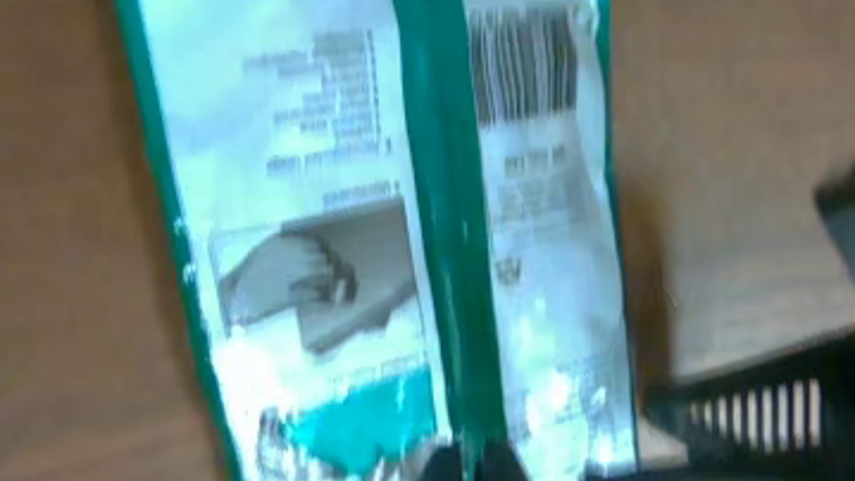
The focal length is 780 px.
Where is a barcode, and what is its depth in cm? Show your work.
Pixel: (520, 36)
Edge pixels: (516, 11), (531, 117)
Apparent size = √((531 - 516)² + (117 - 11)²) = 107 px
Actual size ≈ 3.1 cm
Distance from the camera = focal length × actual size / apparent size = 780 × 3.1 / 107 = 22.6 cm
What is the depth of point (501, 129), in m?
0.222
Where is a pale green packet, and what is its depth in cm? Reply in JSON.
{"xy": [367, 25], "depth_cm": 20.1}
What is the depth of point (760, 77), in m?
0.283
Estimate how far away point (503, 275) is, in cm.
22.6
